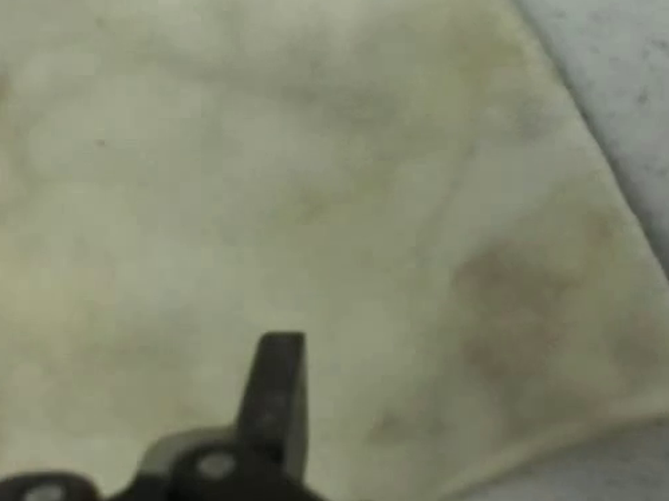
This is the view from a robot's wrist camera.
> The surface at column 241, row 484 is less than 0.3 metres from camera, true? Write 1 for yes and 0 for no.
1
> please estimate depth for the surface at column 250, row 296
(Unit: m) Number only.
0.248
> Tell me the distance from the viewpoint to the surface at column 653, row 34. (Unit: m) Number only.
0.213
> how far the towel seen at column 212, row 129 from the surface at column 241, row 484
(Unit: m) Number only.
0.133
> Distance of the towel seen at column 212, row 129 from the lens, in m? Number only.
0.232
